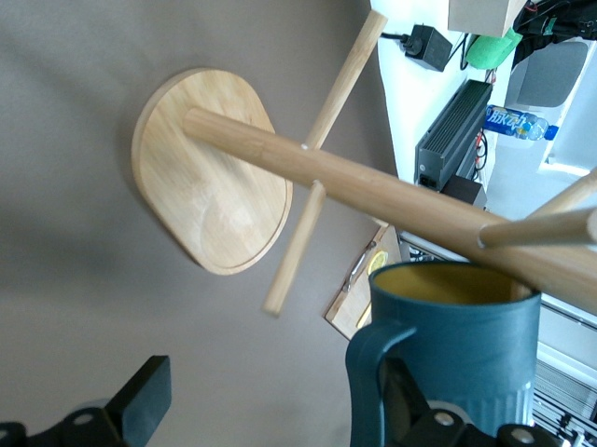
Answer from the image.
By how much should the gripper move forward to bring its tips level with the rack located at column 210, row 186 (centimeters)?
=> 15.8 centimeters
how far should the hand go to the side and up or down to be in front of the rack located at column 210, row 186
(Unit: centimeters)
=> left: 6.9 centimeters and up: 8.4 centimeters
Say how far the tool tip is from the cup located at column 466, row 354. (Unit: centimeters)
=> 8.0 centimeters
